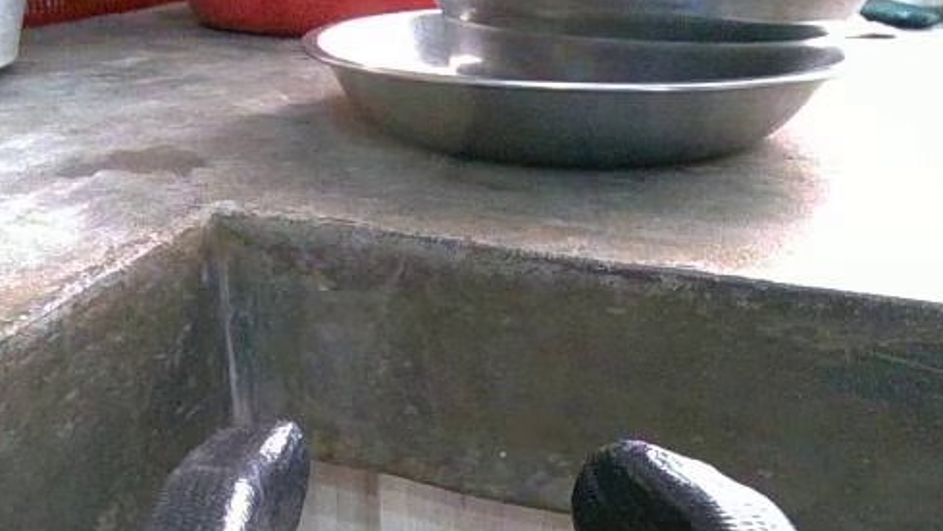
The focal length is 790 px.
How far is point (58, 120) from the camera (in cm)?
30.4
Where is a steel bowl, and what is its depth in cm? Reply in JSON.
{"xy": [572, 127], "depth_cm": 22.3}
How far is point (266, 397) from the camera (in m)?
0.231
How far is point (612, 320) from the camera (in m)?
0.182
